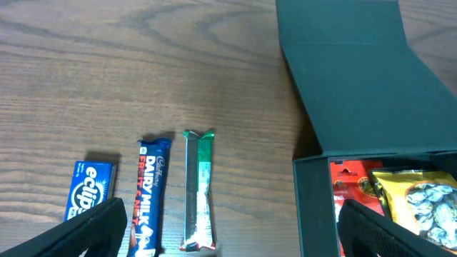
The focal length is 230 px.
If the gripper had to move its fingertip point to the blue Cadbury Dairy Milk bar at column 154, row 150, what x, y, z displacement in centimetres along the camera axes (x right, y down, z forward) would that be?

(-8.5, -0.9, 16.8)

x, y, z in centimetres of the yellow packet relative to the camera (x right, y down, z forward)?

(20.8, 6.8, 25.3)

